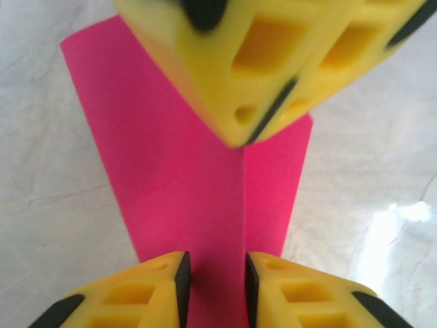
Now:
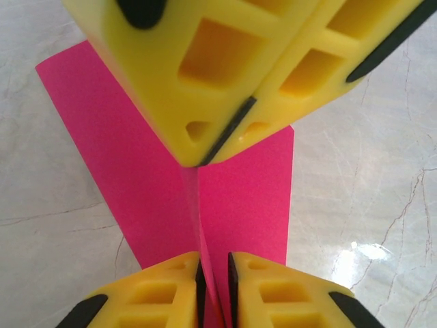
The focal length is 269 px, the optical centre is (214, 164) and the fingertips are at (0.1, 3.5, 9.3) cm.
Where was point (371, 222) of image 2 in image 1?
[408, 179]
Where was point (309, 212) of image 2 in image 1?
[338, 173]
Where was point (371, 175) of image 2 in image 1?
[408, 129]
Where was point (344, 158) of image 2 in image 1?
[376, 113]
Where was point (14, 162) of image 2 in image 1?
[47, 145]
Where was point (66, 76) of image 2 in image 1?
[84, 57]
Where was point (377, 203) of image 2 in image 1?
[414, 158]
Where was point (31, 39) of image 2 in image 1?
[47, 24]
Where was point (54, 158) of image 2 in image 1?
[82, 138]
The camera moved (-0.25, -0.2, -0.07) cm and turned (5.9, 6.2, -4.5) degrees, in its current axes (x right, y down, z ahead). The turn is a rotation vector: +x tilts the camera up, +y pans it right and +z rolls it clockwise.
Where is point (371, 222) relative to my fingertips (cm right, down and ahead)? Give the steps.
In image 1: (408, 179)
Lens distortion: small
Corrected for the turn = (408, 179) rotated by (-5.9, -6.2, 4.5) degrees = (366, 218)
Shift in x = 366 - 371 = -5 px, too small to triangulate
Depth ≈ 12.2 cm
Right of the camera = (x - centre x) × depth / focal length = (371 - 214) × 12.2 / 269 = 7.1 cm
Down from the camera = (y - centre y) × depth / focal length = (222 - 164) × 12.2 / 269 = 2.6 cm
Offset = (right, down, depth) - fingertips = (7.1, 2.6, 12.2) - (0.1, 3.5, 9.3) = (7.0, -0.9, 2.9) cm
Between the fingers? no
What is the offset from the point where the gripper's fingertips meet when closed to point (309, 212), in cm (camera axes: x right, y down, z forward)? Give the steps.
In image 1: (338, 173)
Lens distortion: small
Corrected for the turn = (338, 173) rotated by (-5.9, -6.2, 4.5) degrees = (303, 208)
Shift in x = 303 - 309 = -6 px, too small to triangulate
Depth ≈ 12.1 cm
Right of the camera = (x - centre x) × depth / focal length = (309 - 214) × 12.1 / 269 = 4.3 cm
Down from the camera = (y - centre y) × depth / focal length = (212 - 164) × 12.1 / 269 = 2.2 cm
Offset = (right, down, depth) - fingertips = (4.3, 2.2, 12.1) - (0.1, 3.5, 9.3) = (4.2, -1.3, 2.8) cm
Between the fingers? no
